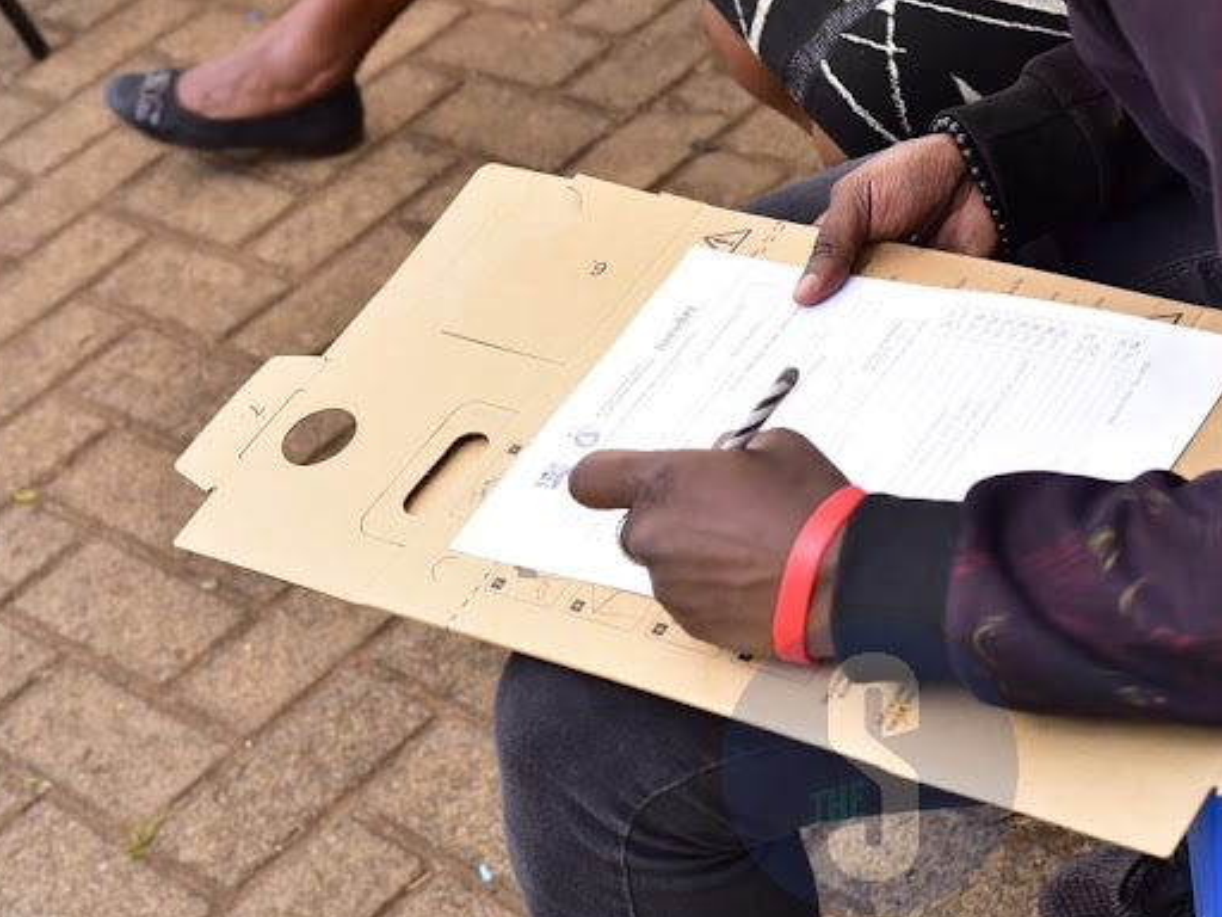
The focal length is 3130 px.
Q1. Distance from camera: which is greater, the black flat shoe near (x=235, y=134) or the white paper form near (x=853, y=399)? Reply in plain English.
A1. Measured from the camera, the farther of the black flat shoe near (x=235, y=134) and the white paper form near (x=853, y=399) is the black flat shoe.

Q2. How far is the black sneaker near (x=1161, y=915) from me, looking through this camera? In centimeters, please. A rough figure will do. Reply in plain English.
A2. The black sneaker near (x=1161, y=915) lies at roughly 161 cm from the camera.

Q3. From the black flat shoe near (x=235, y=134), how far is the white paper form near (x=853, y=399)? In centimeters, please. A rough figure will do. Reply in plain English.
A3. Measured point to point, the black flat shoe near (x=235, y=134) and the white paper form near (x=853, y=399) are 114 cm apart.

